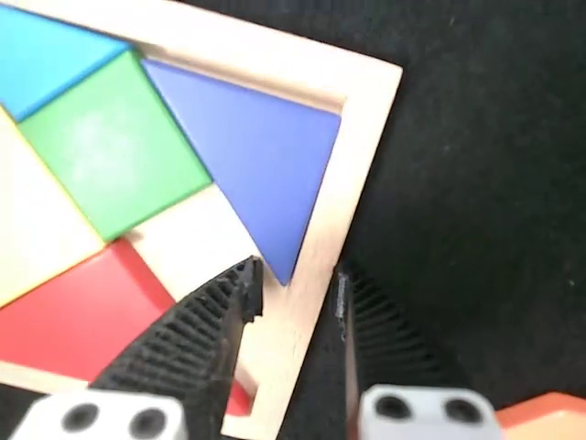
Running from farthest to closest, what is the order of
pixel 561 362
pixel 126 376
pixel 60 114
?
1. pixel 561 362
2. pixel 60 114
3. pixel 126 376

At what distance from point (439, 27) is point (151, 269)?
0.10 m

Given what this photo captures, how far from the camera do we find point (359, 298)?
108 mm

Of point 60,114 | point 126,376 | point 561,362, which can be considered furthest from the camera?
point 561,362

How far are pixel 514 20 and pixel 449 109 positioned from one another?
2.3cm

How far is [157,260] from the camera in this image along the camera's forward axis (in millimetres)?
132

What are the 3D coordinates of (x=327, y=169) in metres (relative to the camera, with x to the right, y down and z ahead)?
(0.010, -0.012, 0.109)

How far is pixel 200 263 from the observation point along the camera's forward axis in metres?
0.13

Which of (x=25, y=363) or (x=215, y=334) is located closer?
(x=215, y=334)

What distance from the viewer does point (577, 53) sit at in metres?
0.10

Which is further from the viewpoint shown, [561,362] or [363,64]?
[561,362]

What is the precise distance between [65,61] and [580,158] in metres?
0.13

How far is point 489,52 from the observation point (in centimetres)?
9.9

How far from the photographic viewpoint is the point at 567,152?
4.19 inches

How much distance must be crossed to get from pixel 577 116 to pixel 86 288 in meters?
0.14

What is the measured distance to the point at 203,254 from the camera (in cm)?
13.0

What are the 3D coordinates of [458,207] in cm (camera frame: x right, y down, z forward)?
(4.6, -0.2, 11.3)

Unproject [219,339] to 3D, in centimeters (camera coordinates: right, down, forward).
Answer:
(-1.6, 2.9, 9.5)

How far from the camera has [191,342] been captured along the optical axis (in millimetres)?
94

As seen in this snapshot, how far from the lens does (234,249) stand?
5.08 inches

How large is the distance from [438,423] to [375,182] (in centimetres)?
6.0

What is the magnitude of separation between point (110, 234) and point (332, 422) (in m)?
0.10
